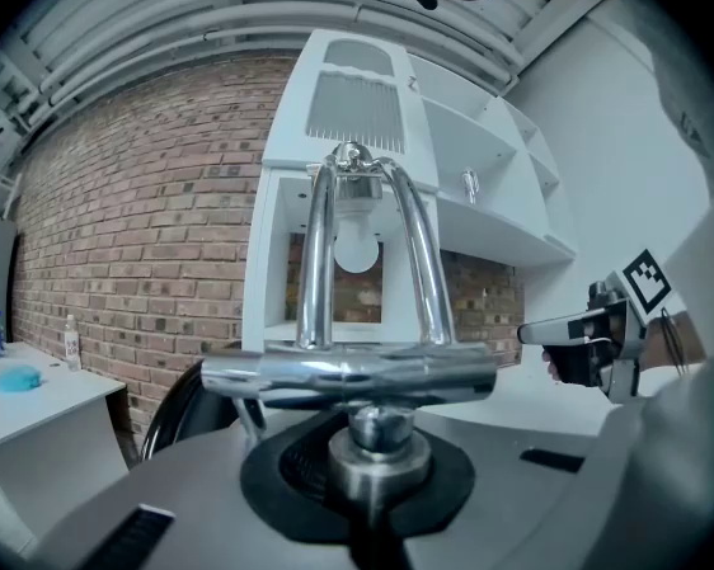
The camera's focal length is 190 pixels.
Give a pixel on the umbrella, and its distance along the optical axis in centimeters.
no umbrella visible
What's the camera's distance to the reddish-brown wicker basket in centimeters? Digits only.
not found
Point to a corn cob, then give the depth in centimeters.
corn cob not found
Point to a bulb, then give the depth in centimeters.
(356, 251), 16 centimetres
